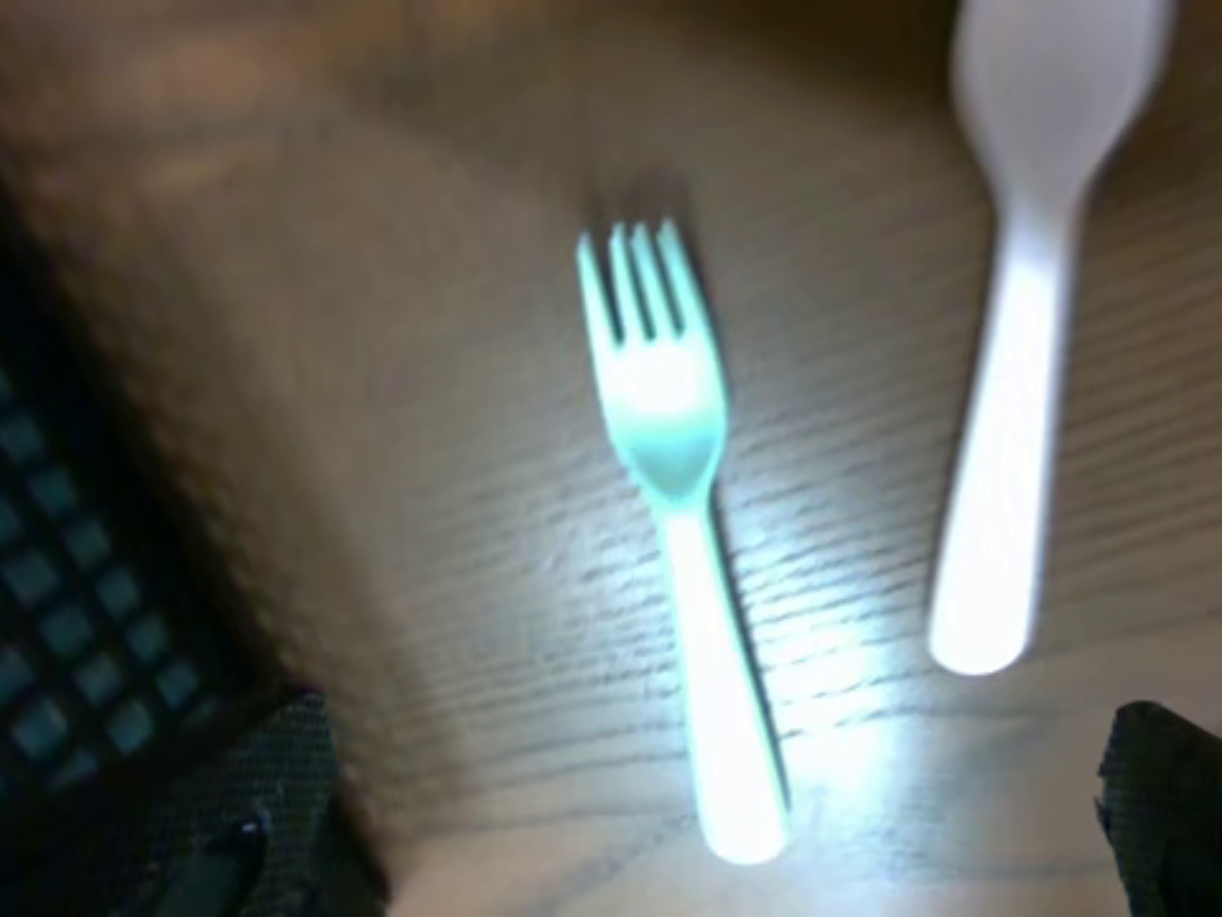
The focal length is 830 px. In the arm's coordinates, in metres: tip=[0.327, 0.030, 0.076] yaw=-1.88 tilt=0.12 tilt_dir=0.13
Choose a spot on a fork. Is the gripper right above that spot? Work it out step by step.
Fork: pixel (709, 640)
Where the gripper would land: (733, 480)
Gap right in the image ≈ -0.005 m
Gap up in the image ≈ -0.040 m
Image right, in the arm's axes = (cos(yaw), sin(yaw)) = (cos(-1.88), sin(-1.88)) = (-0.304, -0.953)
Image up, in the arm's axes = (-sin(yaw), cos(yaw)) = (0.953, -0.304)
Move = gap right · image right + gap up · image up = -0.005 · (-0.304, -0.953) + (-0.040) · (0.953, -0.304) = (-0.037, 0.017) m
Goal = tip + move = (0.327, 0.030) + (-0.037, 0.017) = (0.290, 0.047) m
Length of the move = √((-0.037)² + 0.017²) = 0.041 m
Lined up (within 0.02 m)? 0.041 ≥ 0.02, so no
